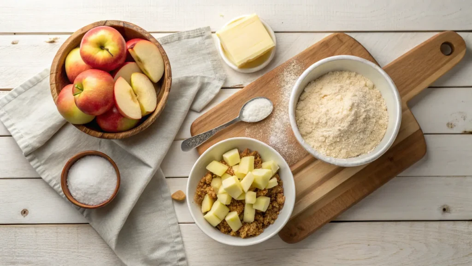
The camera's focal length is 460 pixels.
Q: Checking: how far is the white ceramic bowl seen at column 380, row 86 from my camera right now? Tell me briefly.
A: Close to 74.4 cm.
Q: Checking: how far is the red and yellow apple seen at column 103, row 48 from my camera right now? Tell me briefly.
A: Close to 69.5 cm.
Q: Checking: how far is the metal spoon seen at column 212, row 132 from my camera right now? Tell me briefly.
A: Close to 76.9 cm.
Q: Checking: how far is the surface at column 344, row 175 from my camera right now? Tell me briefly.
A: Close to 77.5 cm.
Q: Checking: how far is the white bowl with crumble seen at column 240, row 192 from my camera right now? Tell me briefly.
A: Close to 71.1 cm.
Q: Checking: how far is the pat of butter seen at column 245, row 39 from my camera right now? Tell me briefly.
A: Close to 77.1 cm.
